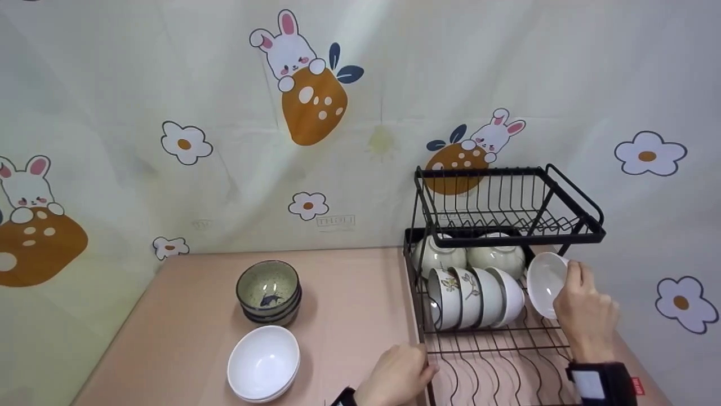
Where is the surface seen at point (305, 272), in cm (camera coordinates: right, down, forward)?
(-14.3, 17.1, 70.3)

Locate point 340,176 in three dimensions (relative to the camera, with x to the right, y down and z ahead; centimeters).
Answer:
(-5.1, -5.0, 60.7)

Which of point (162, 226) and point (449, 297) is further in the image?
point (162, 226)

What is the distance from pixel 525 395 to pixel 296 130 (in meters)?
0.59

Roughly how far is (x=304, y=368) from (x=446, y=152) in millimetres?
489

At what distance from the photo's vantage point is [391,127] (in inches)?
21.25

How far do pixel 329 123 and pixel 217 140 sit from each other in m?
0.22

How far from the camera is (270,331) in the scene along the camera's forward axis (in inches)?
20.11

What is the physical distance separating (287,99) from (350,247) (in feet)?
1.31

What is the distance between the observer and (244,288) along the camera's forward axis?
22.30 inches

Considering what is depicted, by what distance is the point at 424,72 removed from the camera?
0.48 m

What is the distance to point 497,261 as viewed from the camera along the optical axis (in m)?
0.64

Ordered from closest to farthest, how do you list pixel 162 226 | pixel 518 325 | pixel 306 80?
pixel 306 80
pixel 518 325
pixel 162 226

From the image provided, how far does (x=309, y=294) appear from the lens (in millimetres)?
655

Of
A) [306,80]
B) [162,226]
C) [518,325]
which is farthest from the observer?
[162,226]

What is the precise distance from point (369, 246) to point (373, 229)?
68 mm

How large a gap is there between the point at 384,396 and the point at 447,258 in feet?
1.07

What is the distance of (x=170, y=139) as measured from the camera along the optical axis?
528mm

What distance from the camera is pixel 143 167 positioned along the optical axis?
56.8 centimetres

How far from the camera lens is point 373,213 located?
68.3 centimetres

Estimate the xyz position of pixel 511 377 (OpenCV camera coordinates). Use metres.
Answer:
(0.257, 0.307, 0.515)

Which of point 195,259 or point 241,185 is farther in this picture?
point 195,259
